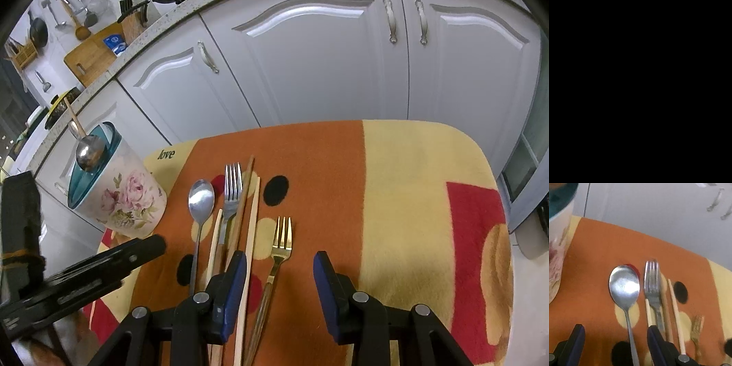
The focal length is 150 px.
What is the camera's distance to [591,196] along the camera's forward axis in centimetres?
46.9

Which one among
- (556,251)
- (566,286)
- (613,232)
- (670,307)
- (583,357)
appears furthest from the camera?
(613,232)

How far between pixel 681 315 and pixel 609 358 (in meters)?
0.113

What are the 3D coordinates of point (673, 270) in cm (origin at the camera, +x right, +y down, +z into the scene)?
(5.2, -0.6, 24.5)

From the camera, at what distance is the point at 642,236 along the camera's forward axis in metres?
0.267

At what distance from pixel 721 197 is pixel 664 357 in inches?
21.95

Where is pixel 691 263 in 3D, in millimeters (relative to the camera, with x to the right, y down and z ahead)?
(95, -23, 279)

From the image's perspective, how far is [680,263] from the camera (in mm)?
265

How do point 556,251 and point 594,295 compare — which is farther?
point 594,295

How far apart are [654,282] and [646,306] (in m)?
0.039

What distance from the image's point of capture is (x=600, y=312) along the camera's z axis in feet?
0.527

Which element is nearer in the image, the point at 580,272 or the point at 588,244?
the point at 580,272

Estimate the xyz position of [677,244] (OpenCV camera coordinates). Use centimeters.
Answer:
(15.8, -12.8, 63.1)

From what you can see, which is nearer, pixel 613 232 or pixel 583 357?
pixel 583 357

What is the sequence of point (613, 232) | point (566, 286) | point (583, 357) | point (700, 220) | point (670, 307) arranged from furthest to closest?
point (700, 220) > point (613, 232) > point (670, 307) > point (566, 286) > point (583, 357)

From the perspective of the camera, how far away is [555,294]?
0.480 feet

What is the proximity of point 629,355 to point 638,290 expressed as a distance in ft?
0.248

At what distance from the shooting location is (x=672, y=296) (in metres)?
0.212

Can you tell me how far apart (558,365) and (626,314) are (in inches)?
4.39

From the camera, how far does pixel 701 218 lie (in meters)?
0.522

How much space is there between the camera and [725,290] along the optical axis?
28.3 centimetres

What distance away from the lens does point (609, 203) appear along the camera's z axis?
49.4 cm

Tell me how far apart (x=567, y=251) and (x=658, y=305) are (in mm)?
140
